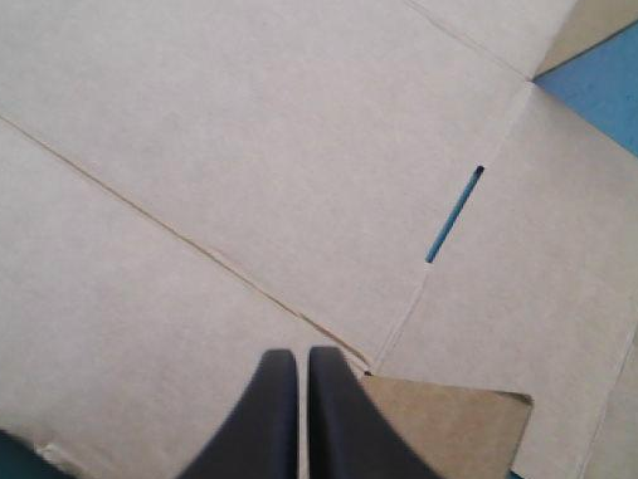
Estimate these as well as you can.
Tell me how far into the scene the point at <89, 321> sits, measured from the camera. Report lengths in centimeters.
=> 25.3 cm.
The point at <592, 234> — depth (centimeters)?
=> 33.0 cm.
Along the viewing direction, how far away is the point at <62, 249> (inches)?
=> 10.2 in.
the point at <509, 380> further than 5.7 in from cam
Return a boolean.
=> True
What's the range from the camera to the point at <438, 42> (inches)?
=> 13.2 in.
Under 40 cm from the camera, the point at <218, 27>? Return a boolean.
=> True
